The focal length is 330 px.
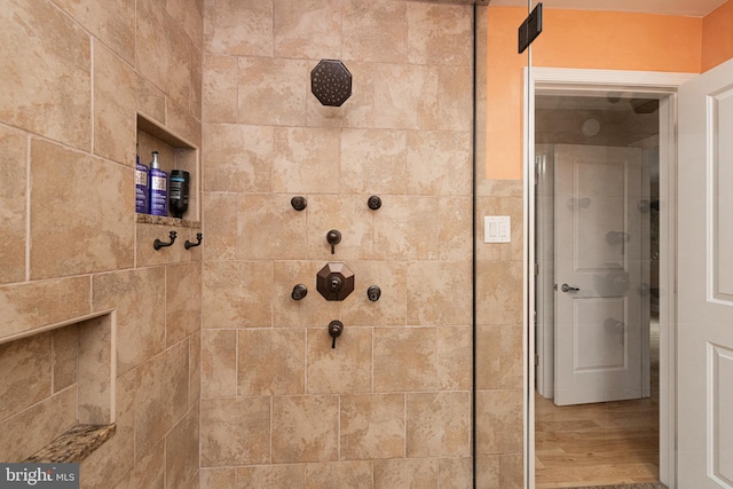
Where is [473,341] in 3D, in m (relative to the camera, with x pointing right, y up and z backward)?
(0.49, -0.44, -1.50)

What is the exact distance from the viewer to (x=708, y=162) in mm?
773

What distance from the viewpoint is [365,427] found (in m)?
1.46

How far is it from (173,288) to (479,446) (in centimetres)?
144

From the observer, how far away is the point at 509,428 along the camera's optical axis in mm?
1370

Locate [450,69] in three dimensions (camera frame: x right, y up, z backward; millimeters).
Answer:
(382, 794, -1498)

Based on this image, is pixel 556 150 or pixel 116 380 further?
pixel 556 150

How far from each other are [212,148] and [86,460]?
112 centimetres

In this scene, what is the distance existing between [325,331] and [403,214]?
623mm

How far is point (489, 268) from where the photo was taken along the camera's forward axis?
144 cm

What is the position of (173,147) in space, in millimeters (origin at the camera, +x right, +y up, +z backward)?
(-774, 390, -1325)

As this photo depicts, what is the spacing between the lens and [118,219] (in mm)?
921

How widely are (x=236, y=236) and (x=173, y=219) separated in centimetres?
28

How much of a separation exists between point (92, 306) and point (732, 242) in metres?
1.52

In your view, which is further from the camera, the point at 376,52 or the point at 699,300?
the point at 376,52

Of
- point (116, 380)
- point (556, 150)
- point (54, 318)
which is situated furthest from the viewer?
point (556, 150)

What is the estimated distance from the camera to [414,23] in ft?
4.87

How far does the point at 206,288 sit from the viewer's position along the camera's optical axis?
4.68 feet

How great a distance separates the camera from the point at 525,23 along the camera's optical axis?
1248 mm

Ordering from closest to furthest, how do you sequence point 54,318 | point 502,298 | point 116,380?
point 54,318 → point 116,380 → point 502,298

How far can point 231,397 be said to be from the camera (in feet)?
4.70

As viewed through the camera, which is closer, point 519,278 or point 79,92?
point 79,92

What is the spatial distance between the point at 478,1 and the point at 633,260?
1.26m
